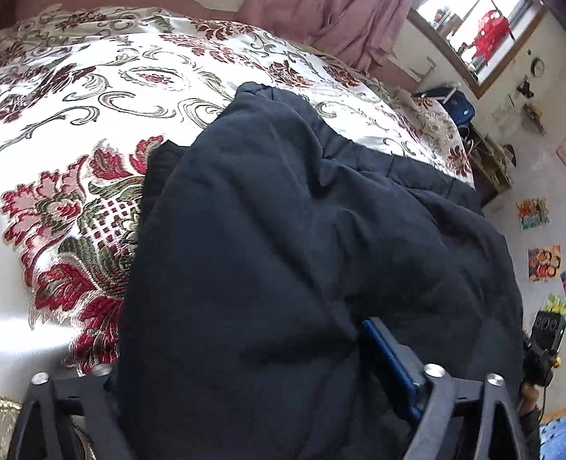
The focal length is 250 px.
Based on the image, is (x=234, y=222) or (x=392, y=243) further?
(x=392, y=243)

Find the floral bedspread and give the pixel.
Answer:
(51,132)

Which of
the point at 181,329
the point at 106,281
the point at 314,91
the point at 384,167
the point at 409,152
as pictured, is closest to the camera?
the point at 181,329

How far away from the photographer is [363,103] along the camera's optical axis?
45.4 cm

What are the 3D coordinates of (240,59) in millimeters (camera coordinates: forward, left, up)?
(342, 67, 291)

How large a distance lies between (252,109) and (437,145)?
45.79 inches

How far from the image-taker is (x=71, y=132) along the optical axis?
11.7 cm

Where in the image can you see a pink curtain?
(333, 12)

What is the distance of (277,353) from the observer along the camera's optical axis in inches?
2.87

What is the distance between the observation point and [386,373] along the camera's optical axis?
7.6 cm

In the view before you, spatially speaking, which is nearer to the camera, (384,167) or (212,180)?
(212,180)

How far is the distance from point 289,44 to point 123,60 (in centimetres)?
62.1

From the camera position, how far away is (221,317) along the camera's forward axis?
7.1 centimetres

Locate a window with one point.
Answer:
[481, 28]

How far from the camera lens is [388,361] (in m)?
0.08

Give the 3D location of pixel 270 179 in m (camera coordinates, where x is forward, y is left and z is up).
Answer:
(0.098, 0.005, 0.020)

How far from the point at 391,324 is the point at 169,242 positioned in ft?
0.35

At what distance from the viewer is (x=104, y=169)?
11.7 centimetres

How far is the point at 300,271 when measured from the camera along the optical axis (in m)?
0.09

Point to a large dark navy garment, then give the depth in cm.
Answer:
(292, 233), 9.2 cm

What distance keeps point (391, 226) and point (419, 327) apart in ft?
0.18
